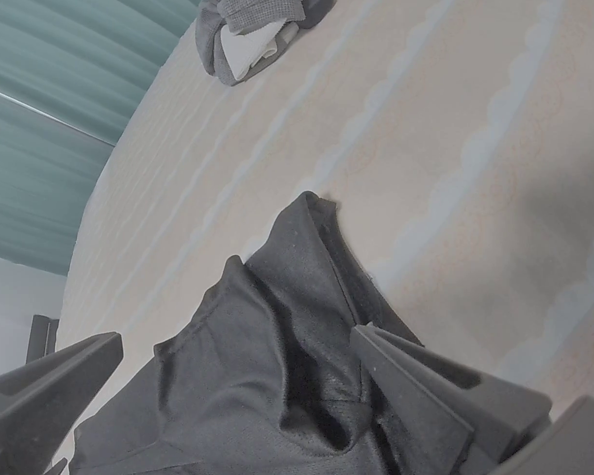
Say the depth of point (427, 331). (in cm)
11.2 cm
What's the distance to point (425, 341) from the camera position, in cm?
11.2 cm
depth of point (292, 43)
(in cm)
23.6 cm
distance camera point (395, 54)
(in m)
0.154 m
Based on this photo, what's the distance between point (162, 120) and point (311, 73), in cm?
46.0 cm
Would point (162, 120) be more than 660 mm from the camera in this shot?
no
